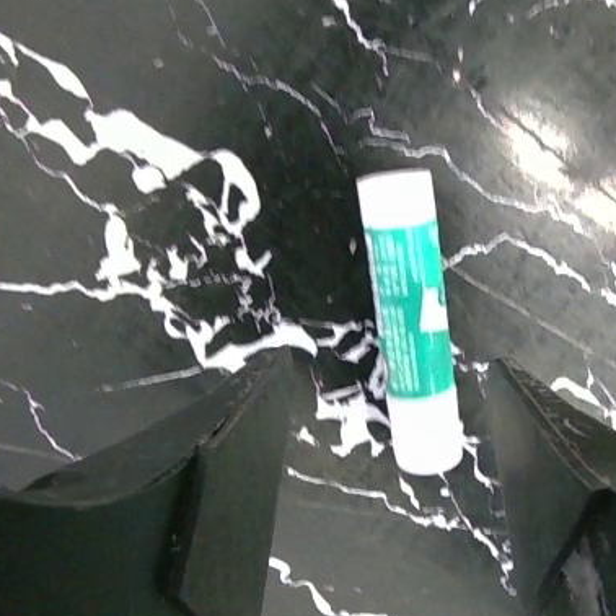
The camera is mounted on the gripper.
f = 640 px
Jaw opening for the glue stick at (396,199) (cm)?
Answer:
1.8 centimetres
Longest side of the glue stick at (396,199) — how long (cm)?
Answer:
8.3 centimetres
